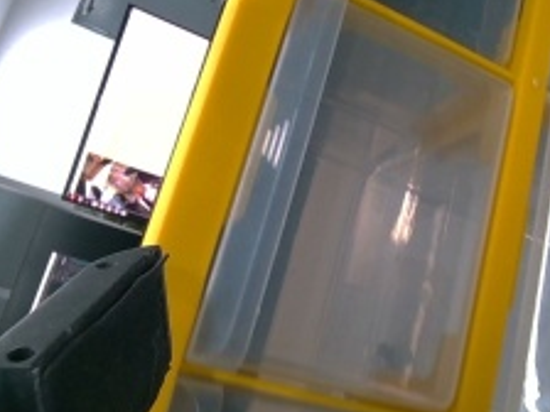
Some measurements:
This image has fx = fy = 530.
point <197, 11> rearward offset from point <52, 327>:
13 ft
point <401, 351> vs point <38, 116> closest:
point <401, 351>
closer to viewer point <57, 141> vs point <116, 202>:
point <116, 202>
point <401, 351> distance from point <197, 11>:
13 ft
